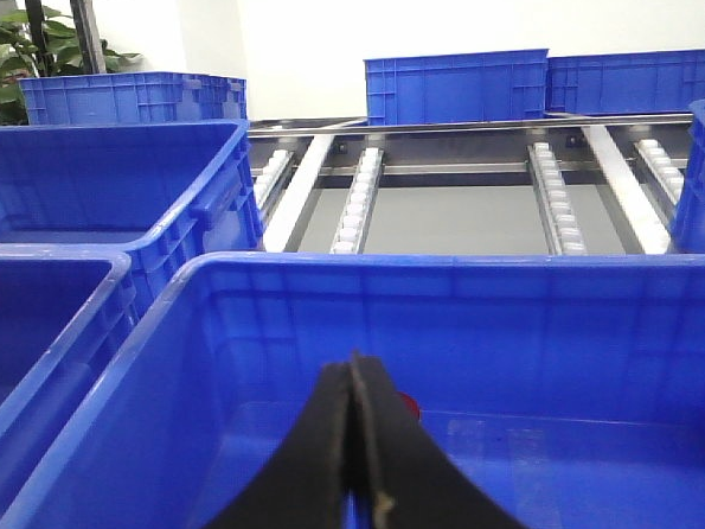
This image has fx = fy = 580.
1. Depth order question: does the spot at pixel (681, 199) come after the spot at pixel (313, 142) going away from the camera? (yes/no)
No
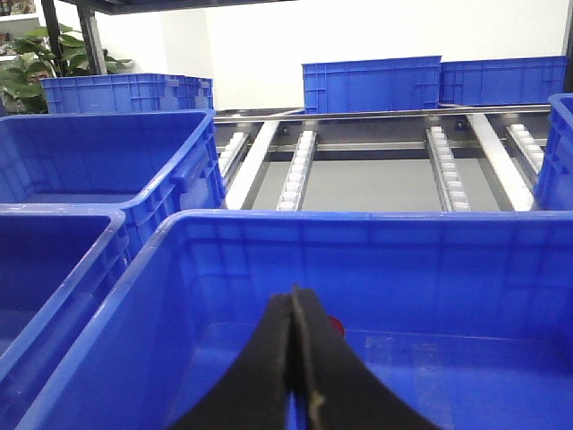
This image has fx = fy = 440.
2. Depth order question: does the spot at pixel (64, 154) come after the spot at pixel (337, 356) going away from the camera? (yes/no)
Yes
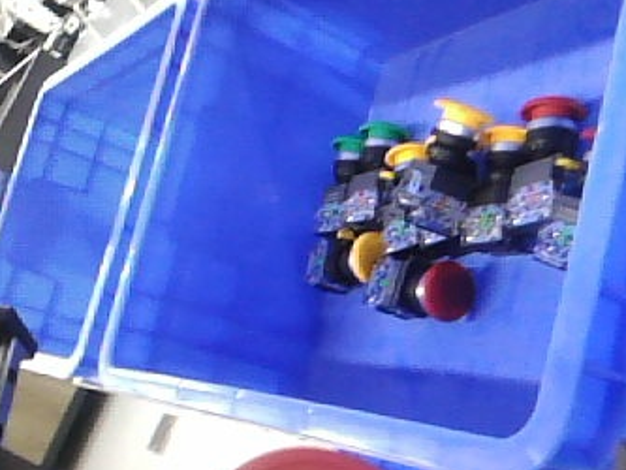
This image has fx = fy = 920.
3. Depth order question: does the spot at pixel (453, 408) come after the spot at pixel (177, 96) going away from the camera? (yes/no)
No
